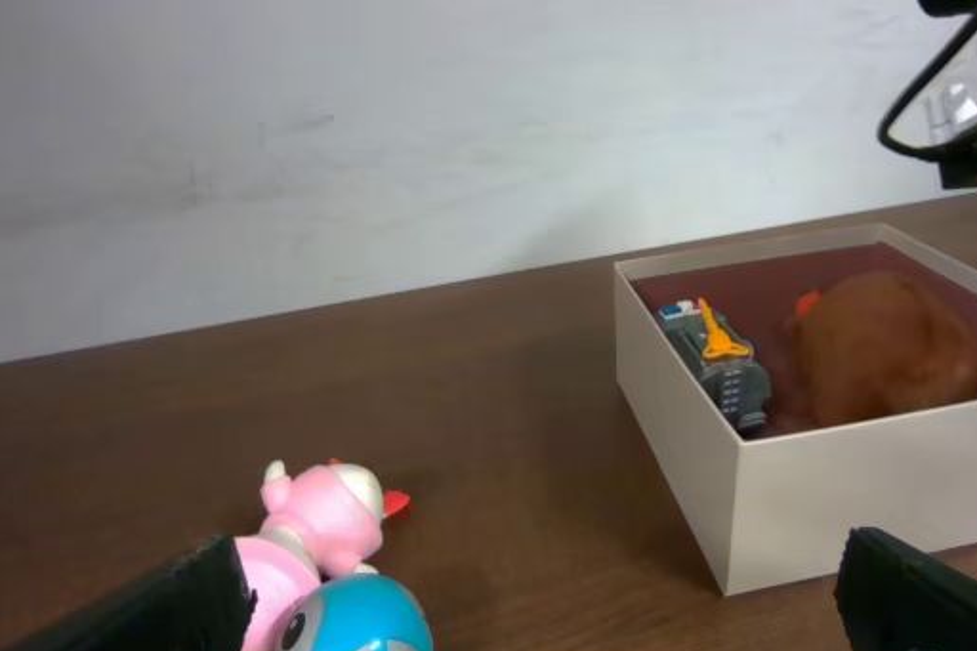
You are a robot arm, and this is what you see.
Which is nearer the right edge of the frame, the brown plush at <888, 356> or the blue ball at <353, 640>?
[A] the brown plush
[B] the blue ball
A
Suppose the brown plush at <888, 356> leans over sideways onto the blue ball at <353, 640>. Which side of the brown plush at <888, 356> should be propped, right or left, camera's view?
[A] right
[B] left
B
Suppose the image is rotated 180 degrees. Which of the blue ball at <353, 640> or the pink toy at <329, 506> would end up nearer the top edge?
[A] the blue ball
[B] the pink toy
A
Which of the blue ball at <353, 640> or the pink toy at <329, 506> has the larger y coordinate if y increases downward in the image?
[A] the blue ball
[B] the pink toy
A
